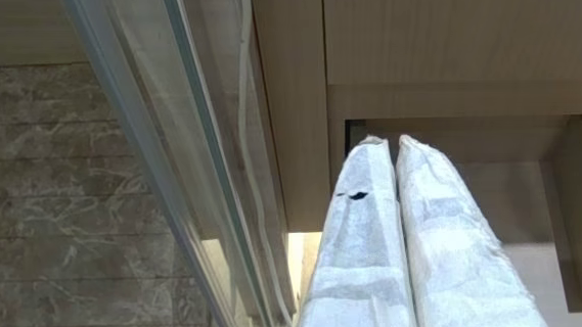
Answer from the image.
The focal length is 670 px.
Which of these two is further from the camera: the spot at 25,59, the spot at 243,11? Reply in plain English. The spot at 25,59 is more distant.
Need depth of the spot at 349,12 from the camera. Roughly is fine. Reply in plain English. Roughly 54 cm.
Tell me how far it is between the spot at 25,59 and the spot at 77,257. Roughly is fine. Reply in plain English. About 42 cm, straight-line.
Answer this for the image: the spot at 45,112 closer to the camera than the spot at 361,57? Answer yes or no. no
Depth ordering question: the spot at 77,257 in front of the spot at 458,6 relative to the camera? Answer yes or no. no
